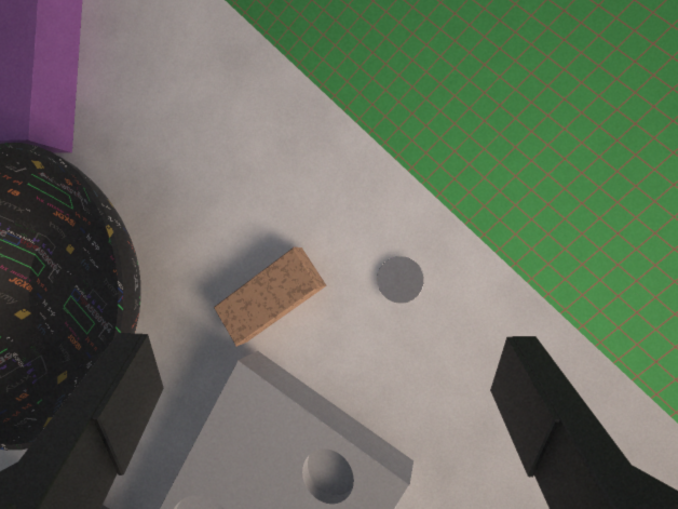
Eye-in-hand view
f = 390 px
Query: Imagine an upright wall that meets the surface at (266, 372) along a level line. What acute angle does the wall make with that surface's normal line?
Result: 90°
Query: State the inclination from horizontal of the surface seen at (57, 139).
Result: 90°
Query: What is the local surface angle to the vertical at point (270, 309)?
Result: 90°
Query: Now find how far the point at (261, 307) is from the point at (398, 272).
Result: 80 millimetres
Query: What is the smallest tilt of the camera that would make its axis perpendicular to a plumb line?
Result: 74°
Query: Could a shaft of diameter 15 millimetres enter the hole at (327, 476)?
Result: yes
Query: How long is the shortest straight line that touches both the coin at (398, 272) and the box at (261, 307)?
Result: 30 millimetres
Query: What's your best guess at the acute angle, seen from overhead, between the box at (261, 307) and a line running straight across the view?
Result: 35°
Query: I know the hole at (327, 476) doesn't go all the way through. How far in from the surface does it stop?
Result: 8 millimetres
